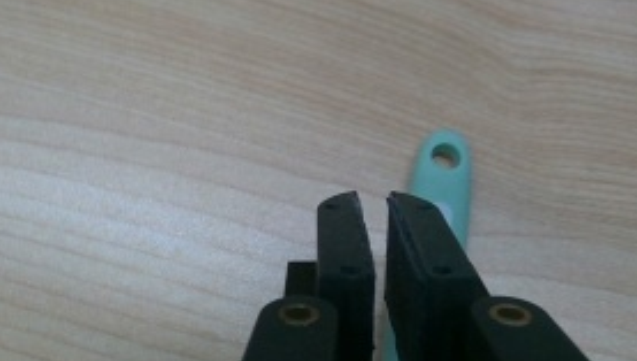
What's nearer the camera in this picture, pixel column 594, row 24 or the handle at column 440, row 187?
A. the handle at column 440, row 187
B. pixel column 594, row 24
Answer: A.
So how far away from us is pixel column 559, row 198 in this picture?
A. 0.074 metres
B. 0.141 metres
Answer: B.
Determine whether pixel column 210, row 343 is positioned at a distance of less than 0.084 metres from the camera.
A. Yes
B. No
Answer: B.
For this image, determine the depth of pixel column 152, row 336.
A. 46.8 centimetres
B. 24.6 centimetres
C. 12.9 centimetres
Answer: C.
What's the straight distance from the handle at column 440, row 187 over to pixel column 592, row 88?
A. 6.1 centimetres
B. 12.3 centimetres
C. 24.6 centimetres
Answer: A.
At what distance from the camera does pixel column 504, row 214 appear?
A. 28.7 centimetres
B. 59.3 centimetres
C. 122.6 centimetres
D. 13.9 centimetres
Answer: D.
